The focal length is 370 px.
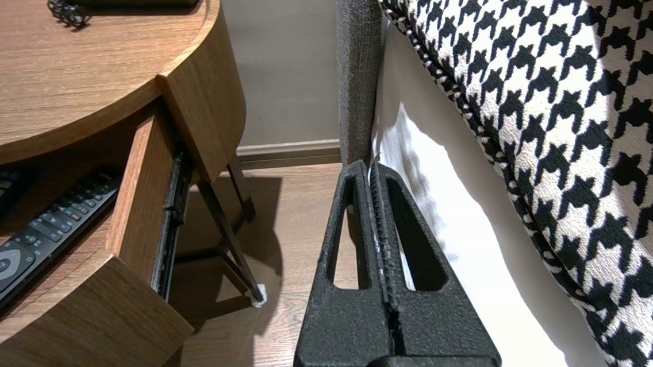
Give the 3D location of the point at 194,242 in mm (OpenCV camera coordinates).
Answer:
(-304, 134, 842)

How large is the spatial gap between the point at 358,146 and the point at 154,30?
0.30m

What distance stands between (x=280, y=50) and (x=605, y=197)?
2.358 feet

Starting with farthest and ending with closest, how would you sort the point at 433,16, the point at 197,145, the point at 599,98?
the point at 197,145 → the point at 433,16 → the point at 599,98

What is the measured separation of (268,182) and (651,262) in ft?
3.14

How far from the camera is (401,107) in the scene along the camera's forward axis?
1.312ft

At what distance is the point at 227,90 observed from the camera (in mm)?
441

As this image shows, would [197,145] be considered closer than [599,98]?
No

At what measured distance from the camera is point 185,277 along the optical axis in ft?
2.85

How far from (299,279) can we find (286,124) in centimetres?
39.0

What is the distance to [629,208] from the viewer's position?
0.17m

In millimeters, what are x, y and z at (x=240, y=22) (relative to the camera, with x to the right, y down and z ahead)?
(-173, -326, 737)

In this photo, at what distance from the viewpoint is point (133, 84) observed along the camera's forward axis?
0.34 m

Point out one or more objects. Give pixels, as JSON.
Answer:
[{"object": "pulled-out drawer", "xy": [136, 205]}]

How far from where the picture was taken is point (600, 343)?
0.18 meters

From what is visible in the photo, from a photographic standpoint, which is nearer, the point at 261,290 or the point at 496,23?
the point at 496,23

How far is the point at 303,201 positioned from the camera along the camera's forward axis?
1.01m

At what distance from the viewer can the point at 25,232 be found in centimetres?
32.7
